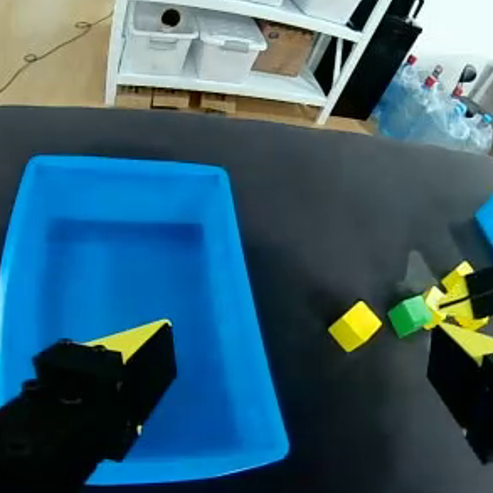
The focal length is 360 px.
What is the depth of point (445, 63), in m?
2.271
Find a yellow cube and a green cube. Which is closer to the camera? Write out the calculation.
Yellow cube: pixel (360, 323), depth: about 29.5 cm
Green cube: pixel (409, 315), depth: about 32.8 cm
Depths: 29.5 < 32.8
Closer: yellow cube
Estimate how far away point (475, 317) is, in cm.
28.5
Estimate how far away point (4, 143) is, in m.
0.278
